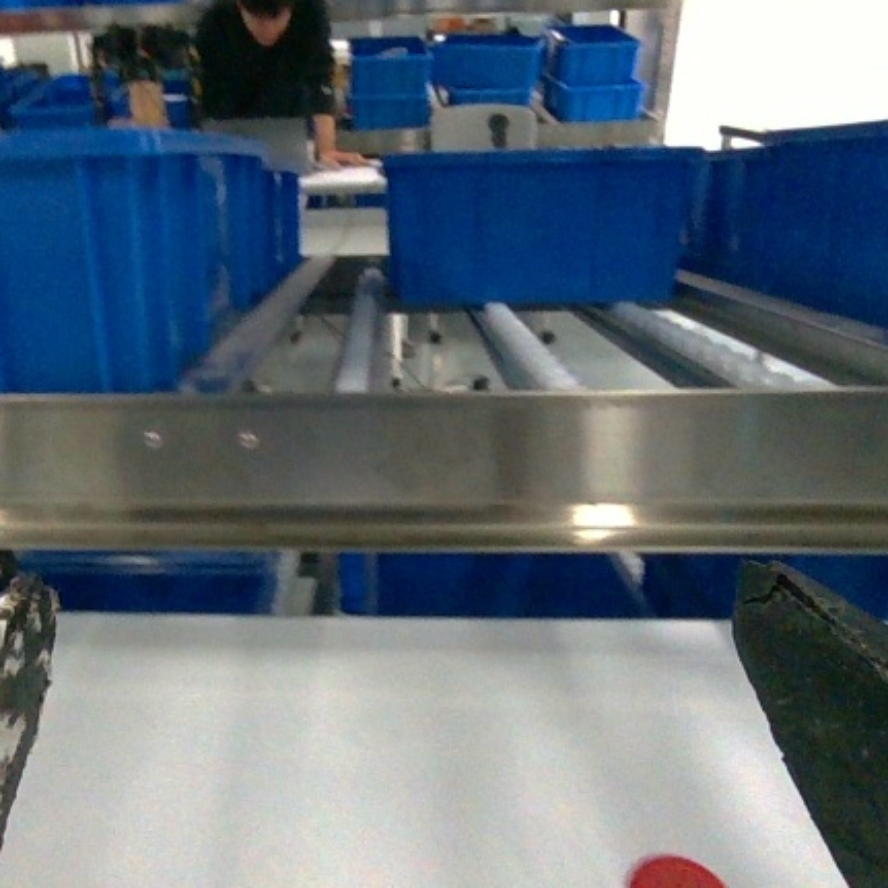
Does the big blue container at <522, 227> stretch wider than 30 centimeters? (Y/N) N
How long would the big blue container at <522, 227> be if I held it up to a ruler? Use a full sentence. Measured end to end, the big blue container at <522, 227> is approximately 32.1 centimeters.
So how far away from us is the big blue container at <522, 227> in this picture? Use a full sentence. The camera is separated from the big blue container at <522, 227> by 91.4 centimeters.
